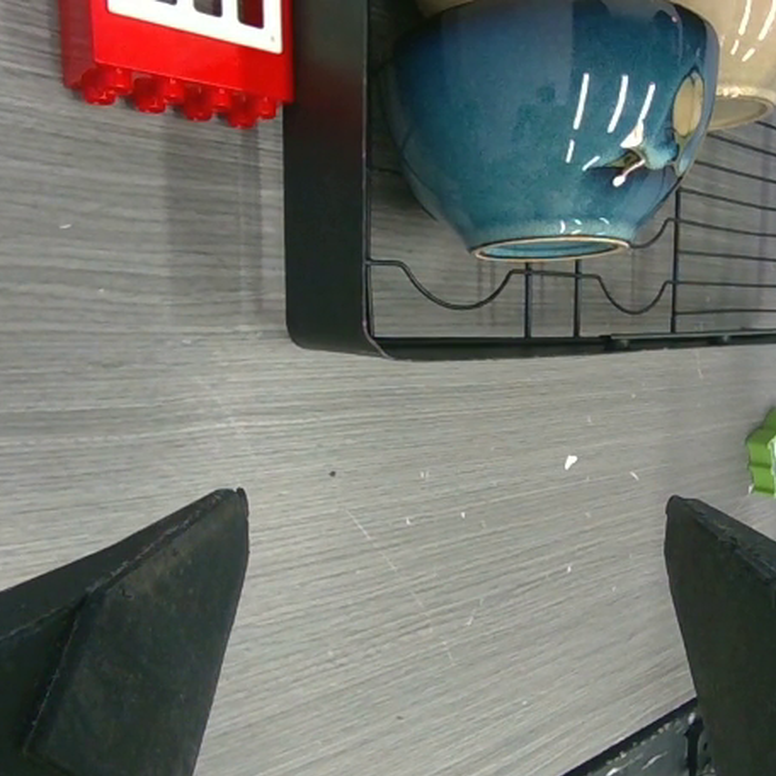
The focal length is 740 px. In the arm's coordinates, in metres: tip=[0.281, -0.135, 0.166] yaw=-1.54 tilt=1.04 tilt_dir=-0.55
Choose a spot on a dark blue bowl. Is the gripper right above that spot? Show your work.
Dark blue bowl: pixel (548, 92)
Where the gripper would land: (163, 441)
Offset right in the image ≈ 0.074 m
Offset up in the image ≈ 0.110 m
Image right, in the arm's axes = (cos(yaw), sin(yaw)) = (cos(-1.54), sin(-1.54)) = (0.031, -1.000)
Image up, in the arm's axes = (-sin(yaw), cos(yaw)) = (1.000, 0.031)
Move = offset right · image right + offset up · image up = 0.074 · (0.031, -1.000) + 0.110 · (1.000, 0.031) = (0.112, -0.071) m
New position = tip + move = (0.281, -0.135) + (0.112, -0.071) = (0.393, -0.206) m
Distance to move = √(0.112² + (-0.071)²) = 0.133 m
Lined up (within 0.02 m)? 0.133 ≥ 0.02, so no
